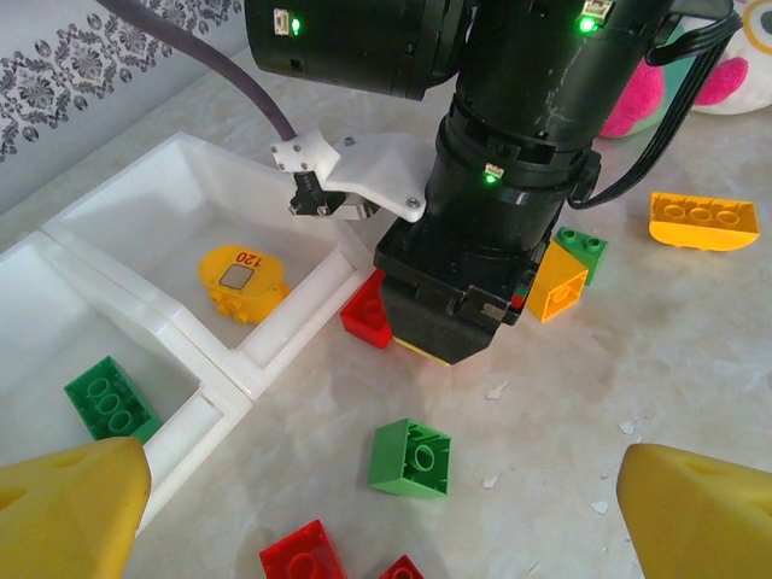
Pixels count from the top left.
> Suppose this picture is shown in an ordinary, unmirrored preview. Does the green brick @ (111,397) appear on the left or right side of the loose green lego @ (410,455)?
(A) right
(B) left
(B) left
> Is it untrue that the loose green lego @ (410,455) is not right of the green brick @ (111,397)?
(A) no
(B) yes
(B) yes
